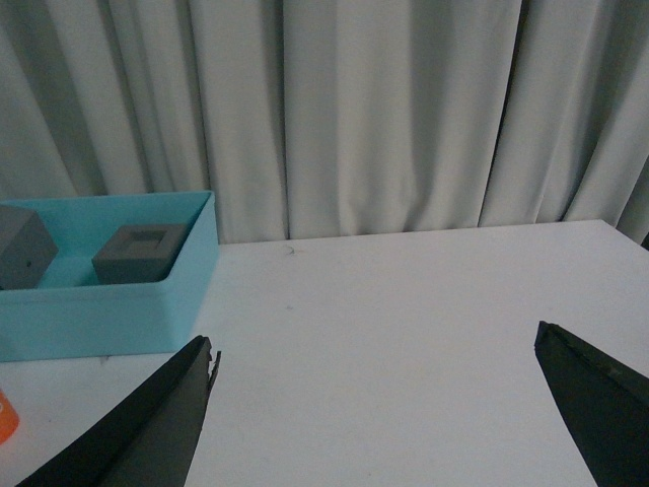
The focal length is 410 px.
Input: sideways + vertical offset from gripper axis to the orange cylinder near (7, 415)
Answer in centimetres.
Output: 30.1 centimetres to the left, then 24.8 centimetres down.
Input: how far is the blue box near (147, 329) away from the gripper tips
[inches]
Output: 15.7 inches.
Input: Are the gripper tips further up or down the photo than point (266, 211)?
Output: Down.
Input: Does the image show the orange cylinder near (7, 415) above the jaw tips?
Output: No.
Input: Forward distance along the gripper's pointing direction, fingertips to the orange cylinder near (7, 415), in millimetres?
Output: 165 millimetres.
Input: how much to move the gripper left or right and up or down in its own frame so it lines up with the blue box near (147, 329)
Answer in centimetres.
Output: 20.3 centimetres to the left, then 22.6 centimetres down.
